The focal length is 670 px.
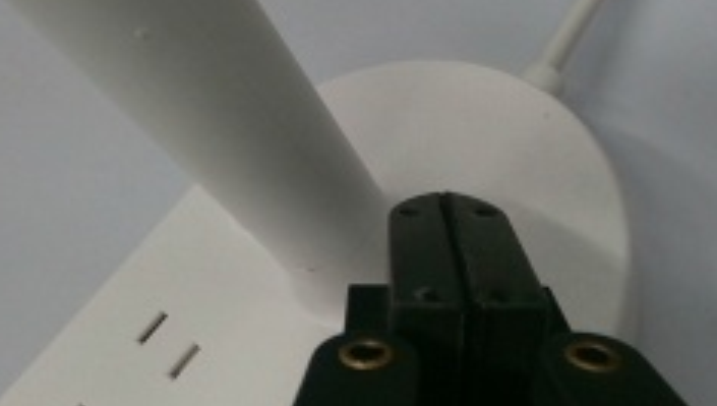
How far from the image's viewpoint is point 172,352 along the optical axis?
0.439ft

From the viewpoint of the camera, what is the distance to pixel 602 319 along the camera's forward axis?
105 mm

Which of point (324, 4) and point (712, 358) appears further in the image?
point (324, 4)

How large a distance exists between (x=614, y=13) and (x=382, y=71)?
6.9 centimetres

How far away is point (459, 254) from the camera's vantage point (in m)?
0.083

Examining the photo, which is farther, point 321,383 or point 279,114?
point 279,114

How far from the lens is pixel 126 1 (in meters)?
0.068

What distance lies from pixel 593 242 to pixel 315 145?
2.02 inches

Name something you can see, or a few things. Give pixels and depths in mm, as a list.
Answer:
- tube [169,47]: 73 mm

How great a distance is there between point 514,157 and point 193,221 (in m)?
0.072

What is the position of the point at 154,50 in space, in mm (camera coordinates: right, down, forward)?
(-22, -17, 73)

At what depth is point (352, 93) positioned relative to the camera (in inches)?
5.97

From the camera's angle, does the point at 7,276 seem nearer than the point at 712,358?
No

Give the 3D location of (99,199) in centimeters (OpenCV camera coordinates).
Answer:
(-8.3, -0.1, 21.4)

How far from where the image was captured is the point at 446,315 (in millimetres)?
71

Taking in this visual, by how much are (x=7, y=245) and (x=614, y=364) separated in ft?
0.685

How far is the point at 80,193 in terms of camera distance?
8.62 inches

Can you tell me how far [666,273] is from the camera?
13.4 centimetres
